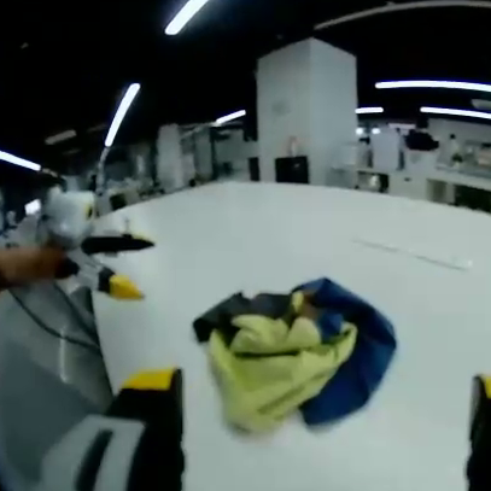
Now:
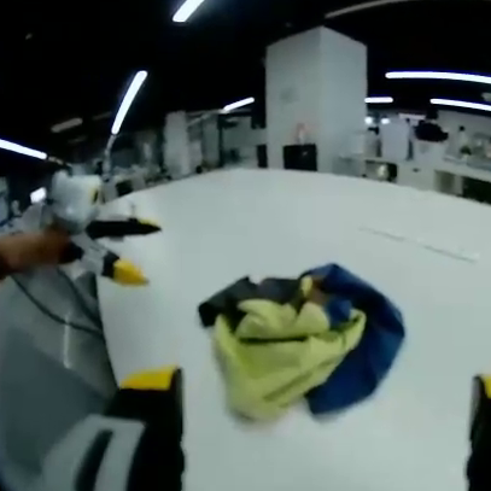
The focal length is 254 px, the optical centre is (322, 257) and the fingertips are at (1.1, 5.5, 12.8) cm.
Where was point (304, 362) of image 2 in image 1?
[296, 375]
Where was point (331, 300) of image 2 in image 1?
[322, 315]
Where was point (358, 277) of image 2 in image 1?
[349, 291]
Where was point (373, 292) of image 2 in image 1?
[364, 305]
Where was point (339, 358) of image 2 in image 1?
[332, 371]
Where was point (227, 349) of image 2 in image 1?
[222, 364]
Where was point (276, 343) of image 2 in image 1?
[269, 357]
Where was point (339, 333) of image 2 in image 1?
[331, 346]
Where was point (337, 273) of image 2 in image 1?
[328, 287]
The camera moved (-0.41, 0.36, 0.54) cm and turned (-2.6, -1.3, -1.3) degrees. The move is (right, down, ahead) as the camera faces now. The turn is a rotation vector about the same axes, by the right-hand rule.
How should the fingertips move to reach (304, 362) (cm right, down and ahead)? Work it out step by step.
In image 1: (296, 375)
Lens distortion: too large to triangulate
Estimated depth ≈ 21.5 cm
Right of the camera ≈ -1.6 cm
Down from the camera ≈ 9.5 cm
Offset = (right, down, depth) − fingertips = (-1.6, 9.5, 21.5) − (1.1, 5.5, 12.8) = (-2.7, 4.0, 8.7) cm
Would closing now pinch that exact spot? no
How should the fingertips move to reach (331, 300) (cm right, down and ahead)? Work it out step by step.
In image 1: (322, 315)
Lens distortion: small
With the camera's turn undone = (322, 315) rotated by (2.6, 1.3, 1.3) degrees = (327, 303)
Shift in x = 327 − 331 = -4 px, too small to triangulate
Estimated depth ≈ 27.5 cm
Right of the camera = (x − centre x) × depth ÷ focal length = (331 − 322) × 27.5 ÷ 254 = 1.0 cm
Down from the camera = (y − centre y) × depth ÷ focal length = (300 − 257) × 27.5 ÷ 254 = 4.7 cm
Offset = (right, down, depth) − fingertips = (1.0, 4.7, 27.5) − (1.1, 5.5, 12.8) = (-0.1, -0.8, 14.7) cm
Would closing now pinch that exact spot? no
